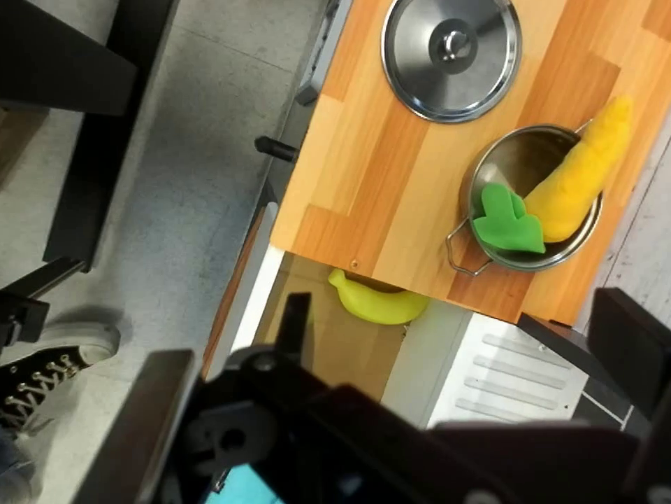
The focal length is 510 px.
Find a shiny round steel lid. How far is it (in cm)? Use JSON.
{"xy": [452, 39], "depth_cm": 35.6}
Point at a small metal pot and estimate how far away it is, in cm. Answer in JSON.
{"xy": [523, 156], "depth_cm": 38.3}
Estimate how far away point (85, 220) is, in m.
0.835
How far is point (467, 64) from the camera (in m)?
0.362
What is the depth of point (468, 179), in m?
0.370
